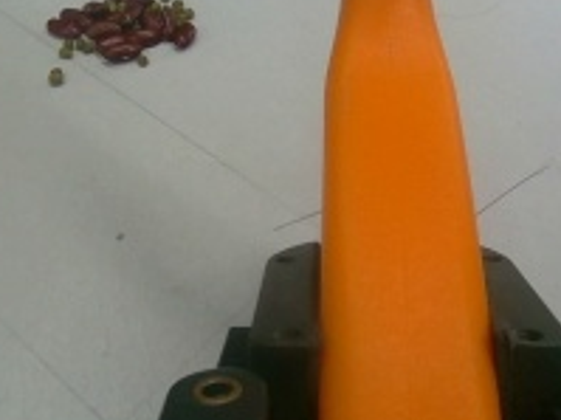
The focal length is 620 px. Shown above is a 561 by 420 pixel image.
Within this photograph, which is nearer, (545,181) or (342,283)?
(342,283)

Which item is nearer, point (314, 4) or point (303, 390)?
point (303, 390)

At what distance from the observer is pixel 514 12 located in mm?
298

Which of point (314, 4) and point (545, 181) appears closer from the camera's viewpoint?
point (545, 181)

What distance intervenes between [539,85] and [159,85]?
162 millimetres

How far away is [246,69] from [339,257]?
0.195 metres

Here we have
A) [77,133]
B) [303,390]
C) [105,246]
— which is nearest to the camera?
[303,390]

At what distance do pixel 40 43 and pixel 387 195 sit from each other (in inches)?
9.14

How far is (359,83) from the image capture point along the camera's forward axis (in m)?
0.113

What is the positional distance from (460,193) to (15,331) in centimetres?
15.1

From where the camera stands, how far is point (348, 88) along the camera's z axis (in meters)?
0.113

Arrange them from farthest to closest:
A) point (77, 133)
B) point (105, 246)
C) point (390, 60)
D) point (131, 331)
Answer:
point (77, 133)
point (105, 246)
point (131, 331)
point (390, 60)

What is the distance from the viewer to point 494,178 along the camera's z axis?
9.03 inches

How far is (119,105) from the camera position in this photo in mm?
255

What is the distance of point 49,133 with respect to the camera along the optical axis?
0.804ft

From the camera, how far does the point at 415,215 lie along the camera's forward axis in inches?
3.56

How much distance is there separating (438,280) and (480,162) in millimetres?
163

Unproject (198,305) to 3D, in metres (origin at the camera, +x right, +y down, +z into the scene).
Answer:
(-0.025, 0.031, 0.195)

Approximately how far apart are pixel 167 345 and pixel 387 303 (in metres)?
0.119

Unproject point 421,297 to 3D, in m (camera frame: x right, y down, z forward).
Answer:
(0.019, 0.012, 0.082)

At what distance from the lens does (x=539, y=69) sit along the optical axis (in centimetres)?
27.0

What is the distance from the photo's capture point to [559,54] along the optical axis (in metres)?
0.277

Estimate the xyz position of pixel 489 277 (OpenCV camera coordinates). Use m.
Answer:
(0.032, 0.010, 0.092)
